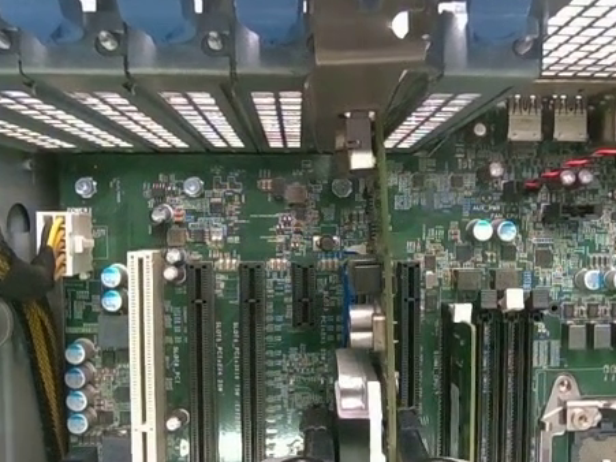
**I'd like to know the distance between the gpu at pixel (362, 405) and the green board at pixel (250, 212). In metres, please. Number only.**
0.109

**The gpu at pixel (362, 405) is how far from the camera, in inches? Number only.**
4.9

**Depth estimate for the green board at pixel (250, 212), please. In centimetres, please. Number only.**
21.6

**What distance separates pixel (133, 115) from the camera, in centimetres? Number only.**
14.6

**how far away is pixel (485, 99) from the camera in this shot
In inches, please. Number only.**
5.0

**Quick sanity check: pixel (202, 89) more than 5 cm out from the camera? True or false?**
True

